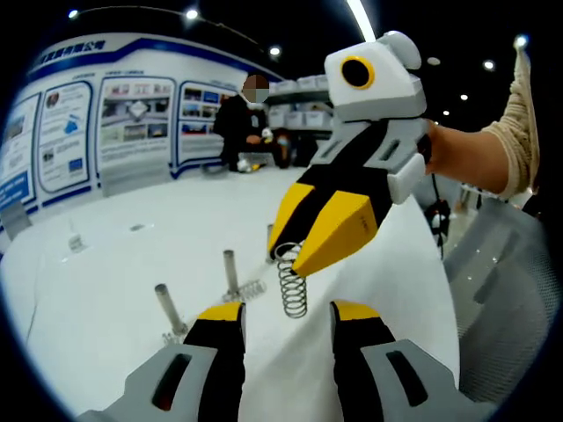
farther of the surface at (213, 192) and the surface at (400, 330) = The surface at (213, 192).
3D dist the surface at (347, 201) to the surface at (279, 61) = 402.0 cm.
the surface at (143, 258) observed depth = 23.6 cm.
the surface at (143, 258) → the surface at (208, 140) length = 237.4 cm.
farther of the surface at (279, 61) and the surface at (208, 140) = The surface at (279, 61).
